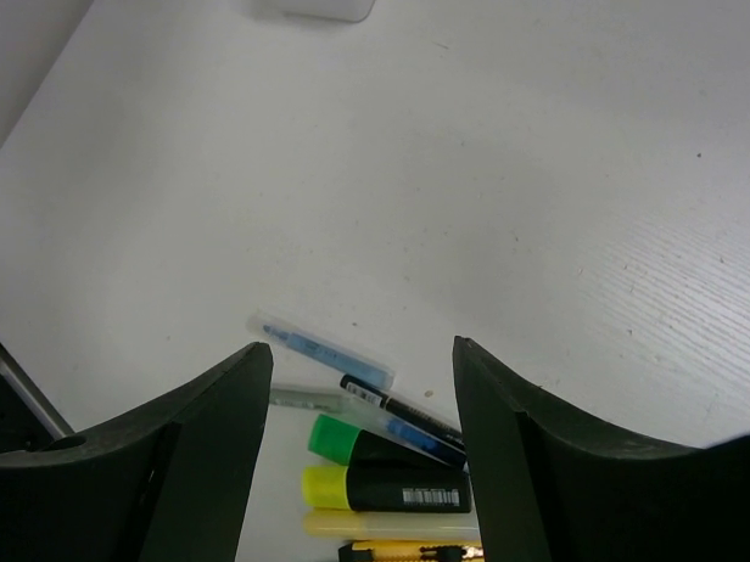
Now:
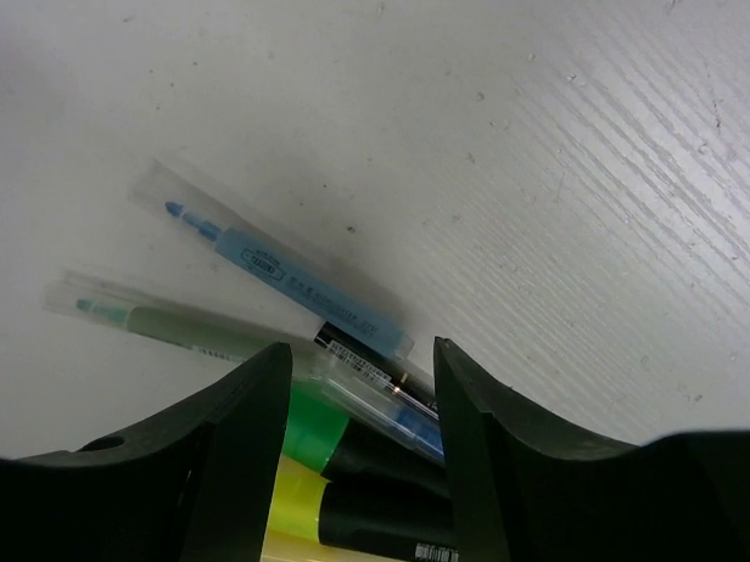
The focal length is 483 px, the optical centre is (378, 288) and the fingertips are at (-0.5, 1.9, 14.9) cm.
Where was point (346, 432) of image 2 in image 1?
[358, 438]
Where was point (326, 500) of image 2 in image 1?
[348, 479]
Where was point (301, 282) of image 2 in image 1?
[330, 353]
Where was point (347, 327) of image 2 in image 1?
[355, 372]
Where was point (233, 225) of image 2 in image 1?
[295, 331]
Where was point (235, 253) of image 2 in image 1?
[297, 344]
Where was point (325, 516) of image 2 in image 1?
[349, 489]
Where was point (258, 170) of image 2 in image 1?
[307, 303]
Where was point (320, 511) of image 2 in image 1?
[346, 486]
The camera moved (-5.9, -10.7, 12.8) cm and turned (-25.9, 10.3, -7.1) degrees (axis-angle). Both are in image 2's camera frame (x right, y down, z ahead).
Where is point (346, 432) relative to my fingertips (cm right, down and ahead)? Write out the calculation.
Match in image 1: (358, 438)
Lens distortion: small
With the camera's turn undone = (358, 438) rotated by (25.9, -10.3, 7.1) degrees = (265, 206)
Shift in y = 206 − 432 = -226 px
Pixels from centre = 206 − 288 = -82 px
Depth = (focal length × move down − pixels from centre × move ahead) / shift = (483 × (-10.7) − (-82) × 12.8) / (-226) = (-5168.1 − (-1049.6)) / (-226) = -4118.5 / (-226) = 18.2 cm
Right of the camera = (x − centre x) × depth / focal length = (346 − 378) × 18.2 / 483 = -1.2 cm
Down from the camera = (y − centre y) × depth / focal length = (432 − 288) × 18.2 / 483 = 5.4 cm
From the fingertips = (right, down, depth) − fingertips = (-1.2, 5.4, 18.2) − (-0.5, 1.9, 14.9) = (-0.7, 3.5, 3.3) cm
Would the fingertips close on that exact spot? no
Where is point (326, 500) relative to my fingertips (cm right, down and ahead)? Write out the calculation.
Match in image 1: (348, 479)
Lens distortion: small
With the camera's turn undone = (348, 479) rotated by (25.9, -10.3, 7.1) degrees = (253, 243)
Shift in y = 243 − 500 = -257 px
Pixels from centre = 243 − 288 = -45 px
Depth = (focal length × move down − pixels from centre × move ahead) / shift = (483 × (-10.7) − (-45) × 12.8) / (-257) = (-5168.1 − (-576)) / (-257) = -4592.1 / (-257) = 17.9 cm
Right of the camera = (x − centre x) × depth / focal length = (326 − 378) × 17.9 / 483 = -1.9 cm
Down from the camera = (y − centre y) × depth / focal length = (500 − 288) × 17.9 / 483 = 7.9 cm
From the fingertips = (right, down, depth) − fingertips = (-1.9, 7.9, 17.9) − (-0.5, 1.9, 14.9) = (-1.4, 6.0, 3.0) cm
Would the fingertips close on that exact spot? no
